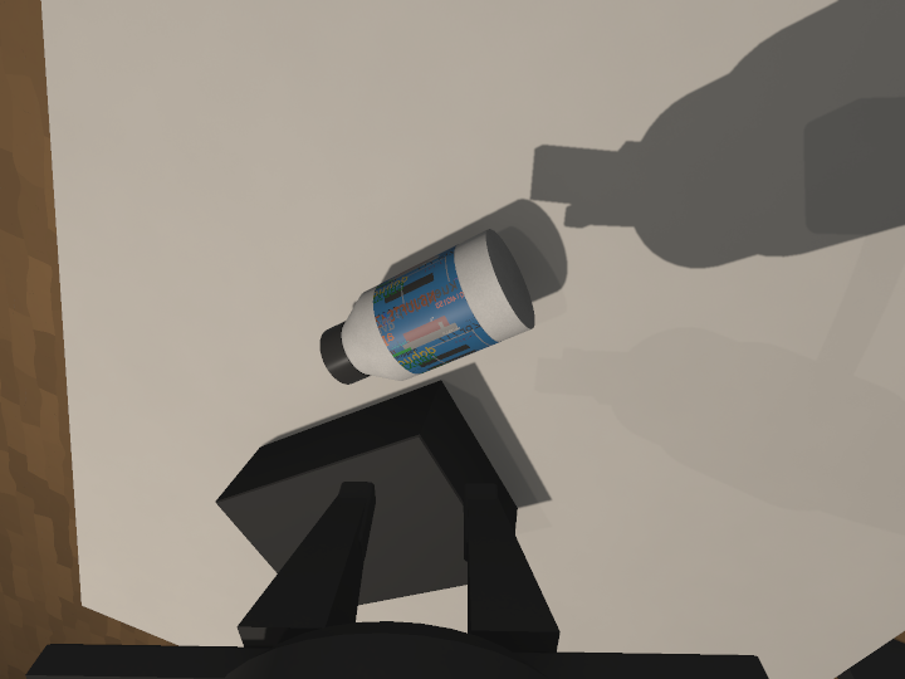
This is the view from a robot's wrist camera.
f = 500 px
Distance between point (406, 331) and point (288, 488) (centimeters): 11.9 cm
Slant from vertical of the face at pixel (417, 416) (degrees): 0 deg
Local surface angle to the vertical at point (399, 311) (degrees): 56 deg
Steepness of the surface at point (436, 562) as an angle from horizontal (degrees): 0 deg
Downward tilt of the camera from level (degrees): 61 deg
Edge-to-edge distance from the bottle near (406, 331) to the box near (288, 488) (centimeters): 1.9 cm
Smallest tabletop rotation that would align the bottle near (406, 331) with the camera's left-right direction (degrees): 29 deg
